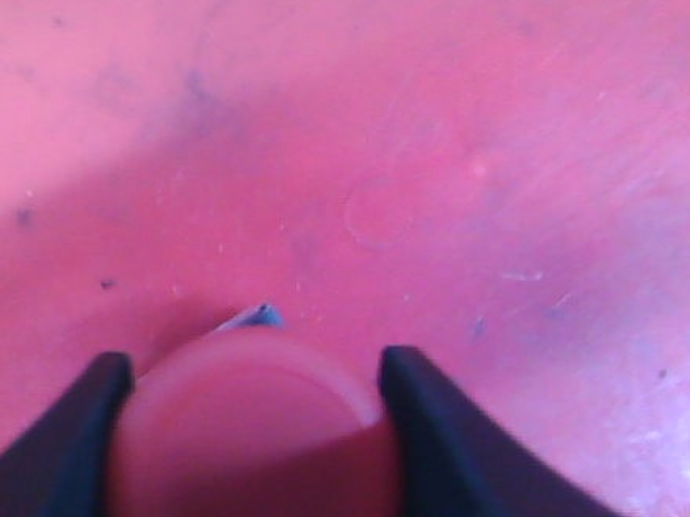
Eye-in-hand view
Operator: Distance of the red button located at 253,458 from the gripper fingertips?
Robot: 23 mm
